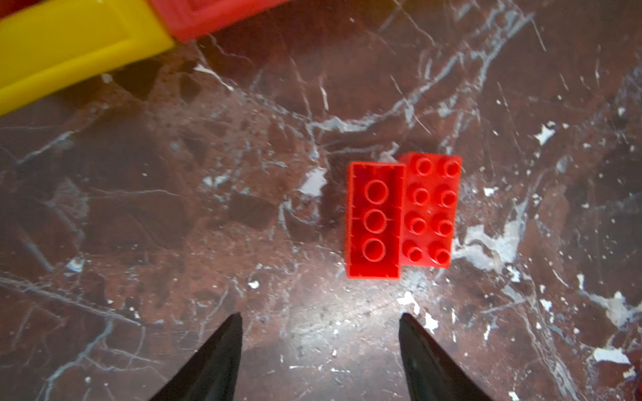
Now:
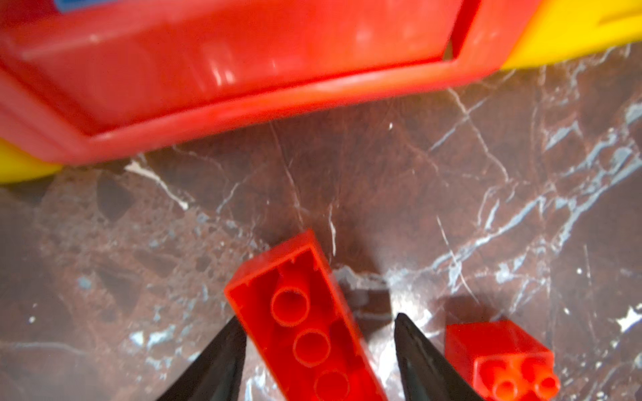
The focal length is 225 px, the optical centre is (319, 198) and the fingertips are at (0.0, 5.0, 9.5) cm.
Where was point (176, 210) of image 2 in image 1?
[226, 92]
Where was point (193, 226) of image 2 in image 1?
[237, 101]
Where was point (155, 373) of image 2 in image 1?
[220, 205]
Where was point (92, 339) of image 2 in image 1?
[180, 184]
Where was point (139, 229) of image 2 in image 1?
[204, 107]
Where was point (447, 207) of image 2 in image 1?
[396, 68]
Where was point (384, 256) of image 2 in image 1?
[359, 107]
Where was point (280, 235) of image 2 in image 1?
[290, 100]
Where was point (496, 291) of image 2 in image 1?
[441, 123]
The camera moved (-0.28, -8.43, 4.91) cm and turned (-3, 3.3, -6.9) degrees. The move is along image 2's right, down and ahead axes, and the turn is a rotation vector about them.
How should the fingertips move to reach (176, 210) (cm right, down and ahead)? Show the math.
Match in image 1: (226, 92)
Lens distortion: small, but non-square pixels can throw off triangulation
Depth ≈ 9.0 cm
Right of the camera = (x - centre x) * depth / focal length = (176 - 319) * 9.0 / 225 = -5.7 cm
Down from the camera = (y - centre y) * depth / focal length = (210 - 198) * 9.0 / 225 = 0.5 cm
From the fingertips = (right, down, depth) - fingertips = (-5.7, 0.5, 9.0) - (0.0, 5.0, 9.5) = (-5.7, -4.5, -0.5) cm
Between the fingers? no
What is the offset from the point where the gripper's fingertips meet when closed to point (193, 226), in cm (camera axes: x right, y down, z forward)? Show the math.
Match in image 1: (237, 101)
Lens distortion: small
Without the rotation = (237, 101) rotated by (3, -3.3, 6.9) degrees = (233, 74)
Disparity in y = 74 - 226 = -152 px
Pixels from centre = 74 - 198 = -124 px
Depth = (focal length * move down - pixels from centre * move ahead) / disparity = (225 * (-8.43) - (-124) * 4.91) / (-152) = (-1896.75 - (-608.84)) / (-152) = -1287.91 / (-152) = 8.5 cm
Right of the camera = (x - centre x) * depth / focal length = (193 - 319) * 8.5 / 225 = -4.8 cm
Down from the camera = (y - centre y) * depth / focal length = (226 - 198) * 8.5 / 225 = 1.1 cm
From the fingertips = (right, down, depth) - fingertips = (-4.8, 1.1, 8.5) - (0.0, 5.0, 9.5) = (-4.8, -3.9, -1.0) cm
Between the fingers? no
